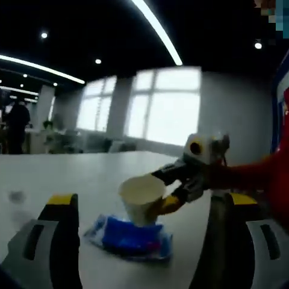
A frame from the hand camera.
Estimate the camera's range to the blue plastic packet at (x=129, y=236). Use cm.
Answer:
23.9 cm.
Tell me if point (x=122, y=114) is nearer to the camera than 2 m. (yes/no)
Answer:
No.
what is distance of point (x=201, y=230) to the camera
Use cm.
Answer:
32.1 cm.
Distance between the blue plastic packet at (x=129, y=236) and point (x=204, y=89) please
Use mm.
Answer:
2669 mm.
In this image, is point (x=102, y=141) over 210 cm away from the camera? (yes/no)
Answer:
Yes.
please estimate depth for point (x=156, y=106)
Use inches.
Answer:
109.5 in.
